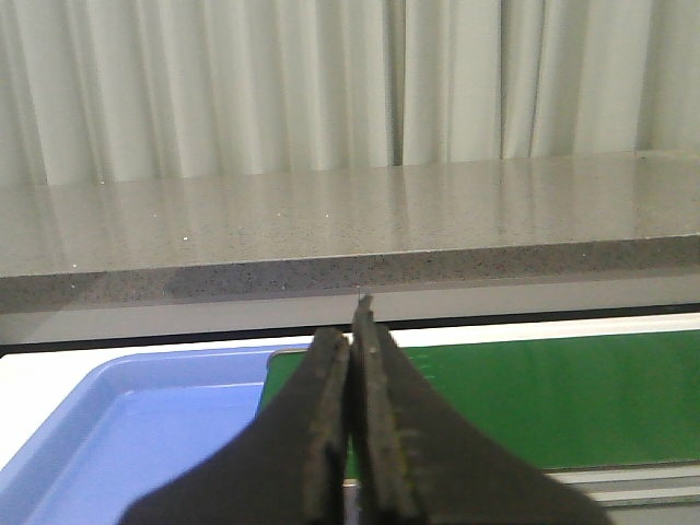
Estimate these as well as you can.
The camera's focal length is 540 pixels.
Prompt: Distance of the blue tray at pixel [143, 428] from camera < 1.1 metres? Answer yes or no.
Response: yes

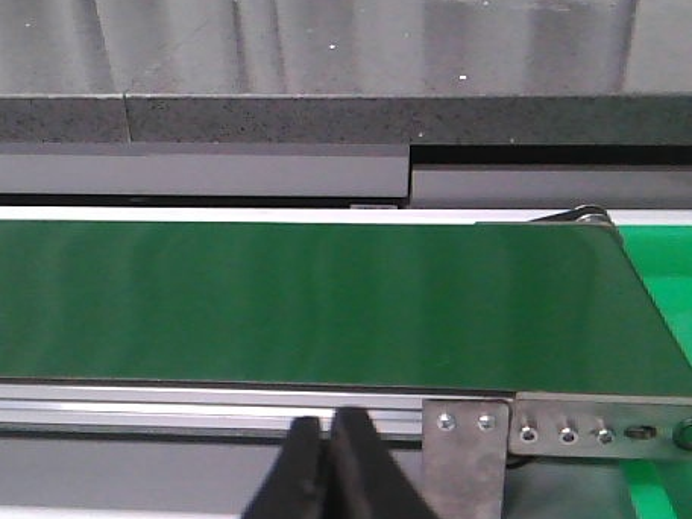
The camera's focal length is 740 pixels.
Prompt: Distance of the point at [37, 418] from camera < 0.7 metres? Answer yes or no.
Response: yes

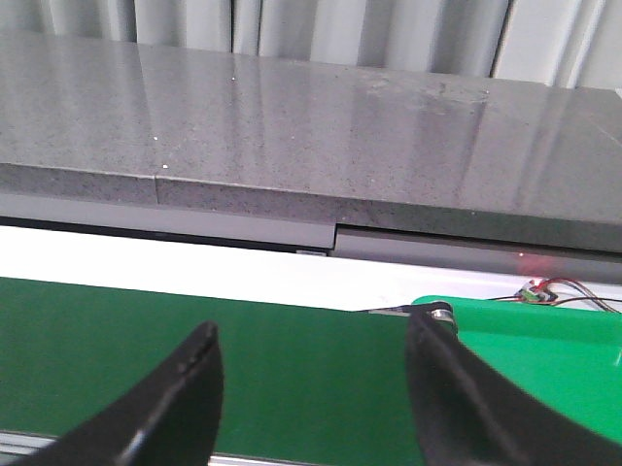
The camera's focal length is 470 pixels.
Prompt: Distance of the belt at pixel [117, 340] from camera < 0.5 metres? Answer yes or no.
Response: yes

